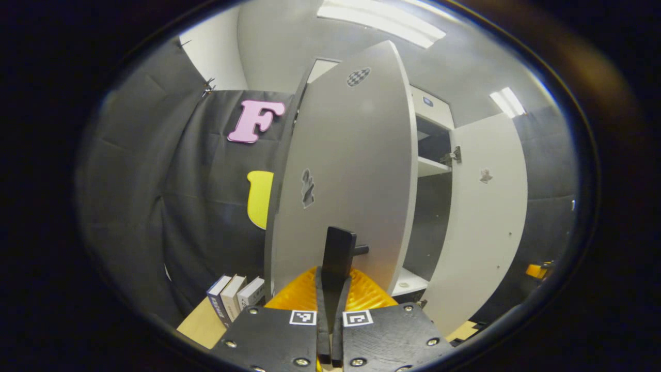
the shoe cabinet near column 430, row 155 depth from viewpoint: 237 millimetres
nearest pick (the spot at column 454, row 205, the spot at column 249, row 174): The spot at column 454, row 205
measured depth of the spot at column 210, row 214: 301 millimetres
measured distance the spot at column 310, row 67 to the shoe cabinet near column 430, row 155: 242 millimetres
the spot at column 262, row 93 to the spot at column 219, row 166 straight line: 279 millimetres
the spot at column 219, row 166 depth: 322 millimetres
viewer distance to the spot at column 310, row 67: 161 millimetres
